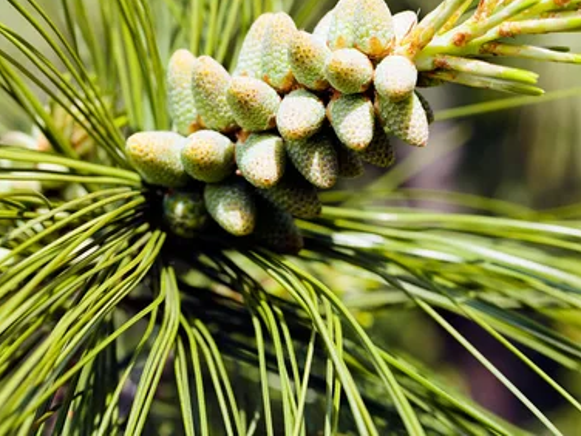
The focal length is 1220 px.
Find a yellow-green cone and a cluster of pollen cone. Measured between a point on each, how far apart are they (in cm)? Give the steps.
Yellow-green cone: at (181, 90), depth ≈ 17.7 cm
Cluster of pollen cone: at (285, 119), depth ≈ 16.3 cm
Gap across the image ≈ 1.7 cm
Depth gap = 17.7 − 16.3 = 1.4 cm
Total distance = √(gap across the image² + depth gap²) = √(1.7² + 1.4²) = 2.2 cm
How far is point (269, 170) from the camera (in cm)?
16.5
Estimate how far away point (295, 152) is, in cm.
16.6
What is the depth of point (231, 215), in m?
0.17
